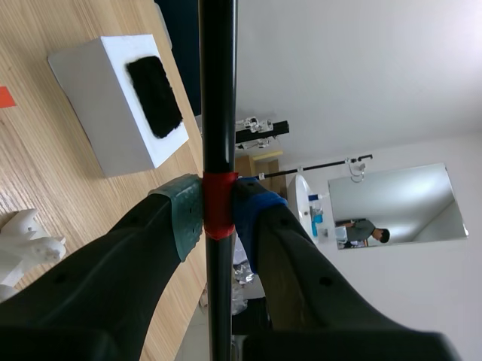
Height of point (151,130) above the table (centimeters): 7.8
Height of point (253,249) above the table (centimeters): 25.5
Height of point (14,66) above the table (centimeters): 0.0
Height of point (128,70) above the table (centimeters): 7.8
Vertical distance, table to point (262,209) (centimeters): 26.1
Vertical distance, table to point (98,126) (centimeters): 2.3
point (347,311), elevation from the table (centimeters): 28.2
